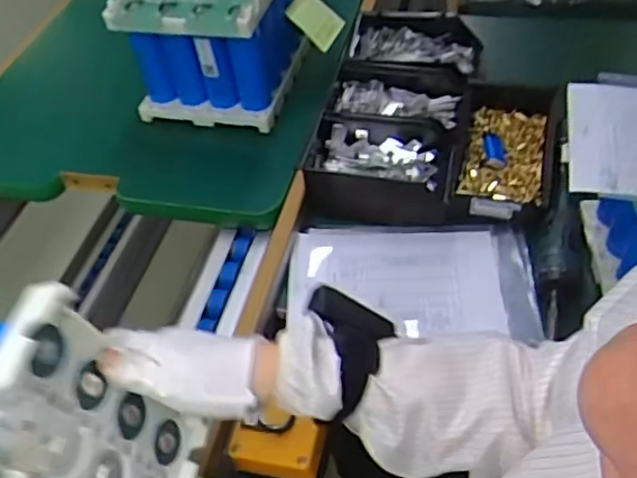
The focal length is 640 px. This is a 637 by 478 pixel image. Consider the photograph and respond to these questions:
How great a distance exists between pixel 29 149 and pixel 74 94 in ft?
0.435

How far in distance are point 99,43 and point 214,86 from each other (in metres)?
0.454

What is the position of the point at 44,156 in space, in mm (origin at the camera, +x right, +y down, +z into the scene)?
(-509, -153, 1182)

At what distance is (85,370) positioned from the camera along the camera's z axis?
0.409 meters

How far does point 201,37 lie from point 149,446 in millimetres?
447

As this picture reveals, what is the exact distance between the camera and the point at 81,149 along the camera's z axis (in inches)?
47.42

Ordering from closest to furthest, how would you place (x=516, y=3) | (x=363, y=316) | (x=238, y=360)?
(x=238, y=360) < (x=363, y=316) < (x=516, y=3)

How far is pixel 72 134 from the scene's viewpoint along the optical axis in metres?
1.185

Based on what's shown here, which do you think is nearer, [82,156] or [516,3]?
[82,156]

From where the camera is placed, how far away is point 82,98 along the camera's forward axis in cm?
115.7

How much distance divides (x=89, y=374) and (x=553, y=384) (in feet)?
1.009

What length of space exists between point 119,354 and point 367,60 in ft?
1.762

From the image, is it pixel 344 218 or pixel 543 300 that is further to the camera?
pixel 344 218

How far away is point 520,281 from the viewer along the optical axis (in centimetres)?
65.9

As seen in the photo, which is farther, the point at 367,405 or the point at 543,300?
the point at 543,300

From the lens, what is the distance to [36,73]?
1.112 metres

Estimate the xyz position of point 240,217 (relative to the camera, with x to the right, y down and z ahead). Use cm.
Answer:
(-8.8, -2.5, 71.7)

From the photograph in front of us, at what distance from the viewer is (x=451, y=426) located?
43.3 centimetres

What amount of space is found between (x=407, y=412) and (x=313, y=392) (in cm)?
6.6

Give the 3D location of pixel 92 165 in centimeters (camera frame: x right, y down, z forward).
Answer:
(-43.3, -14.1, 122.0)

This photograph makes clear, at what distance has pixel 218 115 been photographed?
0.784 metres

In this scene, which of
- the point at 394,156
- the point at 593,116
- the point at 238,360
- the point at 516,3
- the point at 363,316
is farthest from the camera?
the point at 516,3

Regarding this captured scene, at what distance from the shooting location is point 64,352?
396mm
